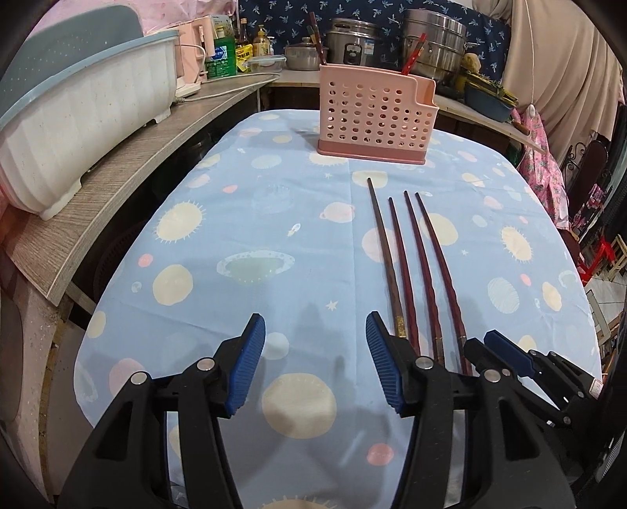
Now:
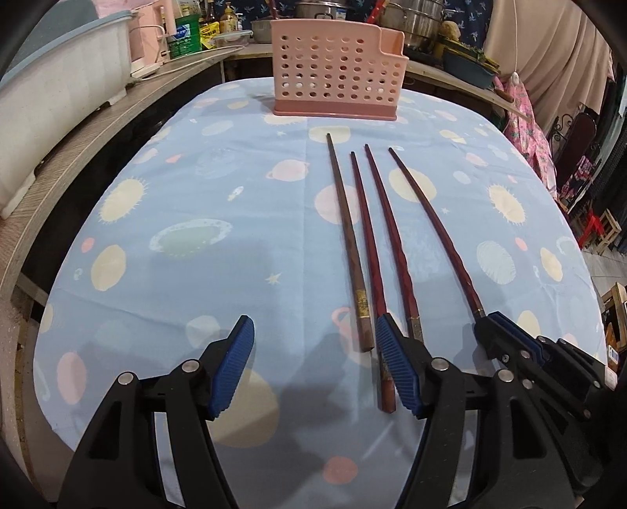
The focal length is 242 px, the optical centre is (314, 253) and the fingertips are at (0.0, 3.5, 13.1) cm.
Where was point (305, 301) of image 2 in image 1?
[357, 325]
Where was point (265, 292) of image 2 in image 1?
[325, 316]
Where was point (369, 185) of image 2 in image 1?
[406, 229]
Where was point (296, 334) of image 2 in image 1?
[350, 351]
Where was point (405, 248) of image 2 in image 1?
[434, 284]
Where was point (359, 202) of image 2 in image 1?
[397, 243]
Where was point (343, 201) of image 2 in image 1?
[385, 243]
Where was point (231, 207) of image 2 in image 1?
[289, 242]
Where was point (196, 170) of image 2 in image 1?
[253, 203]
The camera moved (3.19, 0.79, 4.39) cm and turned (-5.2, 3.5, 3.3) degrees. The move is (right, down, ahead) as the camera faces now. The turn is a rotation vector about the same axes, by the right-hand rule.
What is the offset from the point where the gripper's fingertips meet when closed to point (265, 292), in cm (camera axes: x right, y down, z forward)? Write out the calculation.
Match in image 1: (325, 316)
Lens distortion: small
Without the rotation = (325, 316) rotated by (5.2, -3.5, -3.3) degrees = (313, 293)
Disparity in x = 313 - 265 = 48 px
Pixels from centre = 313 - 314 = -1 px
Depth = (focal length * move right - pixels from centre * move ahead) / disparity = (242 * 3.19 - (-1) * 4.39) / 48 = (771.98 - (-4.39)) / 48 = 776.37 / 48 = 16.2 cm
Right of the camera = (x - centre x) * depth / focal length = (265 - 314) * 16.2 / 242 = -3.3 cm
Down from the camera = (y - centre y) * depth / focal length = (292 - 253) * 16.2 / 242 = 2.6 cm
From the fingertips = (right, down, depth) - fingertips = (-3.3, 2.6, 16.2) - (0.0, 3.5, 13.1) = (-3.3, -0.9, 3.1) cm
If I closed now, would that point be between the fingertips? no
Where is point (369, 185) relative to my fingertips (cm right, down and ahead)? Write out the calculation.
Match in image 1: (406, 229)
Lens distortion: too large to triangulate
Depth by eye ~ 21.7 cm
Right of the camera ~ 5.2 cm
Down from the camera ~ -6.5 cm
From the fingertips = (right, down, depth) - fingertips = (5.2, -6.5, 21.7) - (0.0, 3.5, 13.1) = (5.2, -10.0, 8.6) cm
If I closed now, would that point be between the fingertips? no
